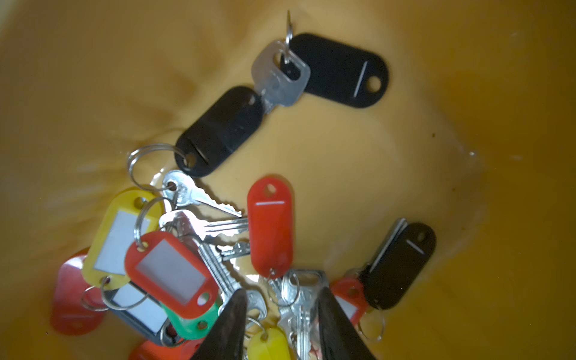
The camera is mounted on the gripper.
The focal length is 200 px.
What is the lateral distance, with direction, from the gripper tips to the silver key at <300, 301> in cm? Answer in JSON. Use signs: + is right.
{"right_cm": 1}

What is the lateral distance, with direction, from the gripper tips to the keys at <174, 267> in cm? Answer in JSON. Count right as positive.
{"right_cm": -5}

